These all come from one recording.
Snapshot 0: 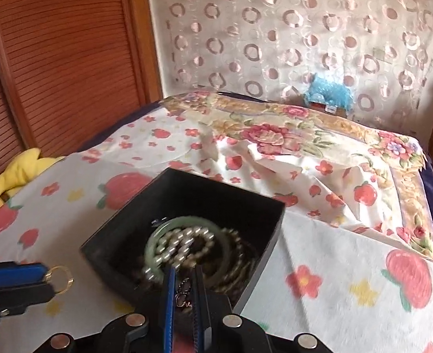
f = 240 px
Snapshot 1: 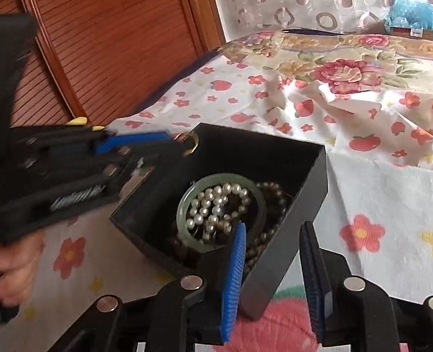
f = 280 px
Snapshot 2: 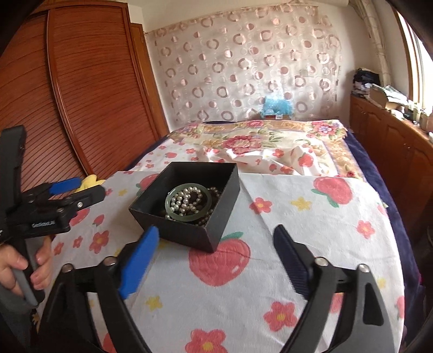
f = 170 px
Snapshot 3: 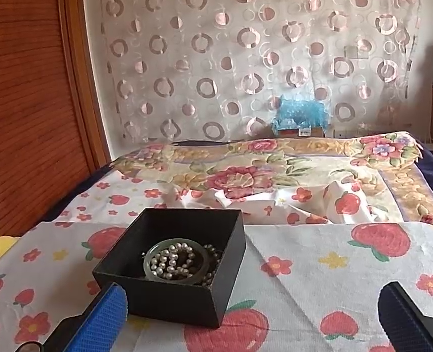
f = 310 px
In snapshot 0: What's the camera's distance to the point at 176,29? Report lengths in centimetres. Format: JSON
{"result_cm": 186.1}
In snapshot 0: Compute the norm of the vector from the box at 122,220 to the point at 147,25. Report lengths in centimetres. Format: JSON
{"result_cm": 220.4}
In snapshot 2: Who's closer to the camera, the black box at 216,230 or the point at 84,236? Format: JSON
{"result": "black box at 216,230"}
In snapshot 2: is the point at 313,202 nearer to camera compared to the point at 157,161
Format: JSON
{"result": true}
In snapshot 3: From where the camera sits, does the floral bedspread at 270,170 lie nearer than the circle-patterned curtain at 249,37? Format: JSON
{"result": true}
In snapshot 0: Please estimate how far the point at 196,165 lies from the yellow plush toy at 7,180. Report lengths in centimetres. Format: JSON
{"result_cm": 60.1}
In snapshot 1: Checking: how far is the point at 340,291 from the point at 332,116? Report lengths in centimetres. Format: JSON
{"result_cm": 73.1}
